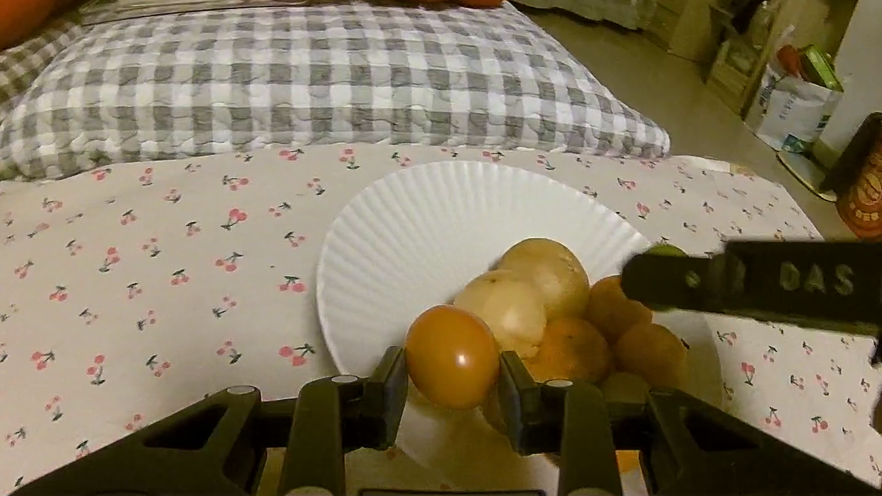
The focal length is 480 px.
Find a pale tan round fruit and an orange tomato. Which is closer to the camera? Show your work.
Pale tan round fruit: pixel (510, 304), depth ≈ 19.3 cm
Orange tomato: pixel (449, 348), depth ≈ 13.9 cm
Compare the depths: 13.9 < 19.3
Answer: orange tomato
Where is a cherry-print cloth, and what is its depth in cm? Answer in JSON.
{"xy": [113, 296], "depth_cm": 21.9}
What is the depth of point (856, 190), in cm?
109.9
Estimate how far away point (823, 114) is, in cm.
124.7
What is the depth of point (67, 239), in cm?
23.5
